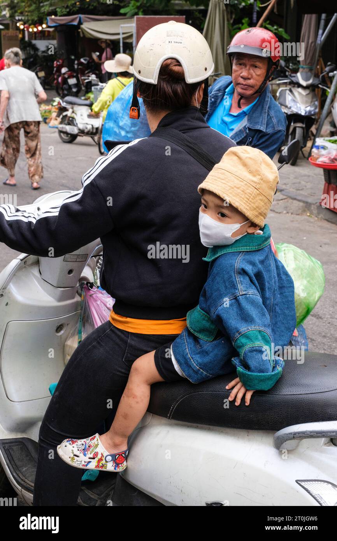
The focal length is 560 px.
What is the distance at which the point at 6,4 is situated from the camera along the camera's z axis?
2559cm

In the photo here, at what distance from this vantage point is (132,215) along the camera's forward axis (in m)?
1.56

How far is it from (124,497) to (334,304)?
9.77 feet

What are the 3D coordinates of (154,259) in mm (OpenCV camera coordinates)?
(-41, -33, 1604)

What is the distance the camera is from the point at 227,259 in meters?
1.52

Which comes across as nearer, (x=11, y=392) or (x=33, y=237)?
(x=33, y=237)

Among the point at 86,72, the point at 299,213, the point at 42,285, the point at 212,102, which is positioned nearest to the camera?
the point at 42,285

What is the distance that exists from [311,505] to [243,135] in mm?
2145

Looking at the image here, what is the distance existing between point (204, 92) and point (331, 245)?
13.7 feet

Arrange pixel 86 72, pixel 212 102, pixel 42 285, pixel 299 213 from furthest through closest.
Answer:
pixel 86 72, pixel 299 213, pixel 212 102, pixel 42 285

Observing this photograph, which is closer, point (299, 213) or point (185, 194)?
point (185, 194)

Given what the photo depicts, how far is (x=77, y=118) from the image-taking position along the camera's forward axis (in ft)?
39.6

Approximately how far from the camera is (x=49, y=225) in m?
1.60

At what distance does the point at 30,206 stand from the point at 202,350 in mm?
743

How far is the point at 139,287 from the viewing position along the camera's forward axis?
5.30 feet

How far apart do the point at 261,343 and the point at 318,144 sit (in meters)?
5.12

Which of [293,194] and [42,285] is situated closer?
[42,285]

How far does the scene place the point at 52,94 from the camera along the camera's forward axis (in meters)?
22.5

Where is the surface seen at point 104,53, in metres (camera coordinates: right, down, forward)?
(-2.28, -7.79, 20.09)

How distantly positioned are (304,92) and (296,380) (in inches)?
331

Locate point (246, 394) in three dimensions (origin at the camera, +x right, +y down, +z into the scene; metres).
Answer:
(0.21, 0.34, 1.54)

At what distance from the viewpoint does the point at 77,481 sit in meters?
1.91

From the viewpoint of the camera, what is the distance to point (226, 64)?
9.30m
